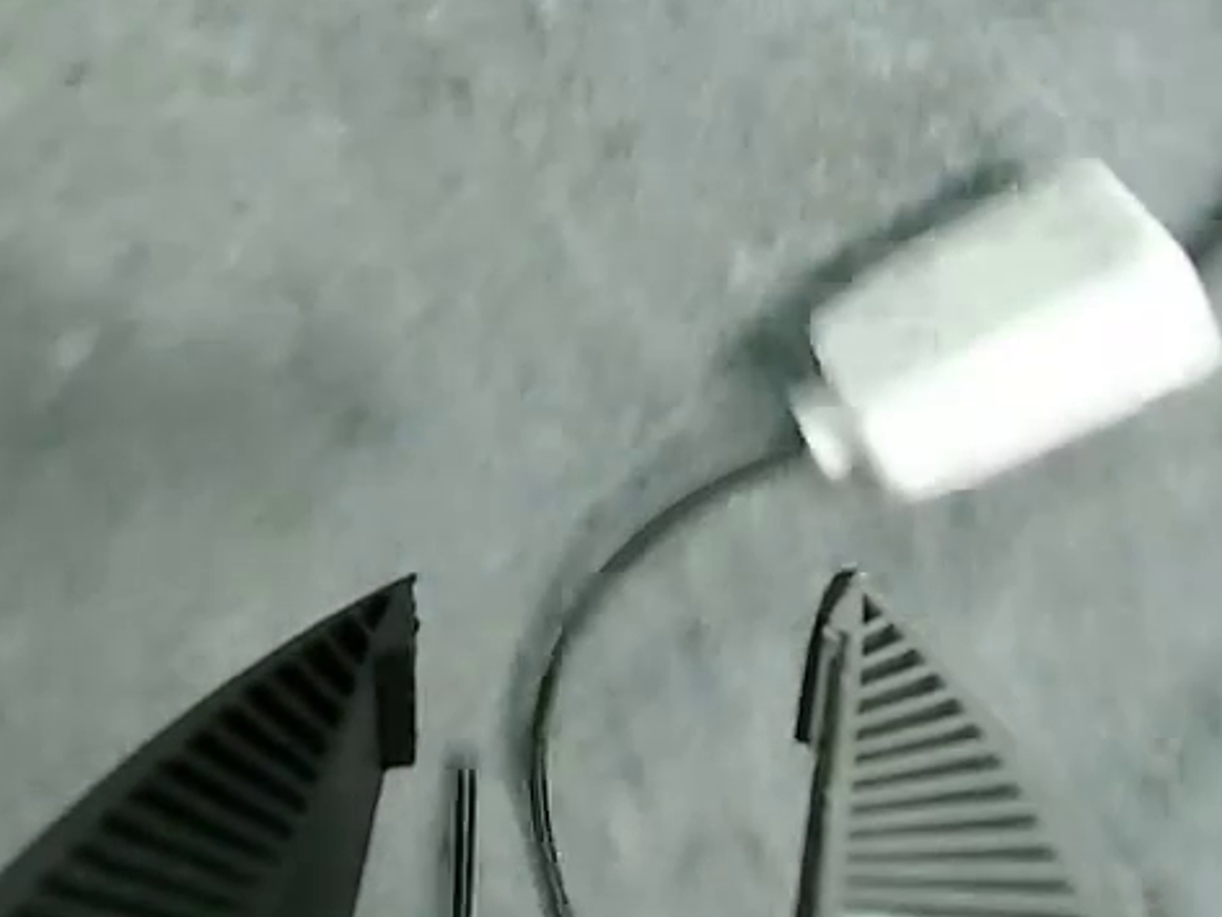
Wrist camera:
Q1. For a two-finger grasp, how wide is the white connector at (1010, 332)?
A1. Probably around 38 millimetres.

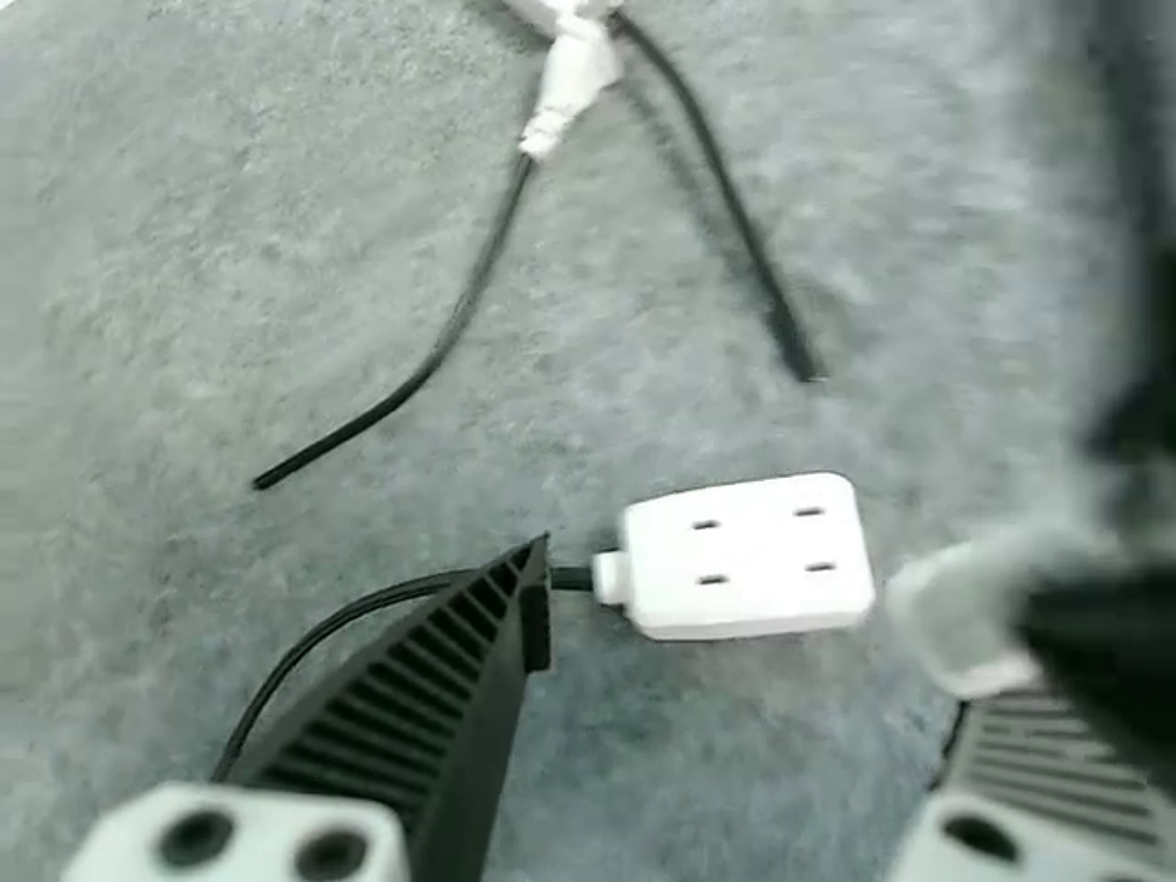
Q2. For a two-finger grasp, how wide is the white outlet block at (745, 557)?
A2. Probably around 32 millimetres.

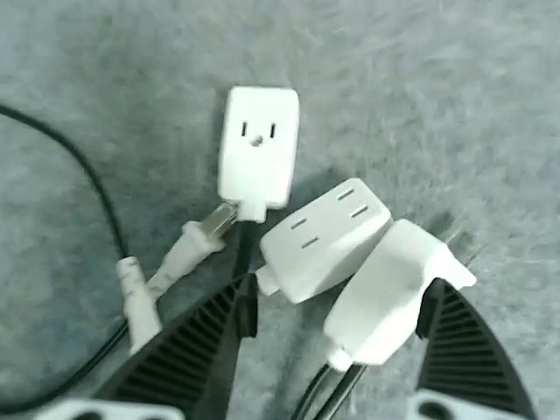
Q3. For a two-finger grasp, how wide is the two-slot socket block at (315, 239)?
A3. Probably around 33 millimetres.

